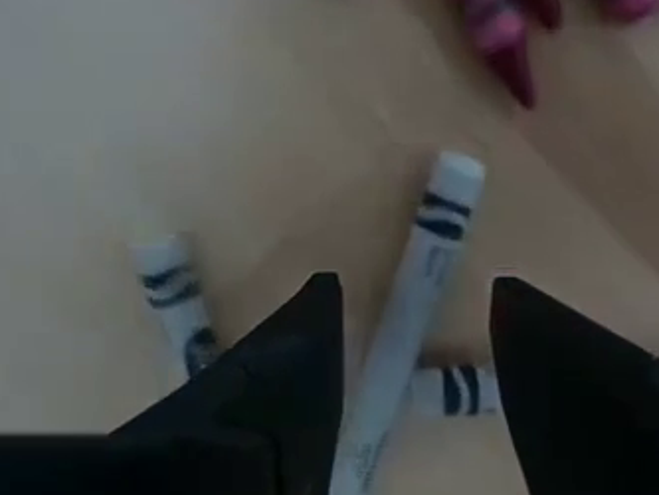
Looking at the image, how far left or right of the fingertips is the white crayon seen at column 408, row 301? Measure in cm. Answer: 0.3 centimetres left
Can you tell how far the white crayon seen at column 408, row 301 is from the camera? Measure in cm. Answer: 11.6 centimetres
